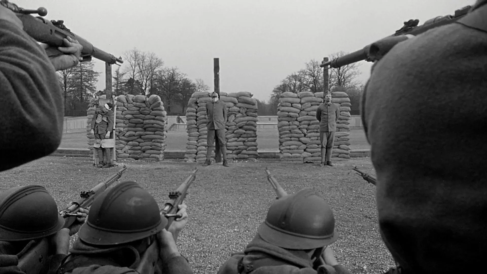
### I want to know how far the steel helmet @ (121, 216) is from the camera. Roughly is fine. Tell me briefly.
From where the picture was taken, the steel helmet @ (121, 216) is about 1.3 metres away.

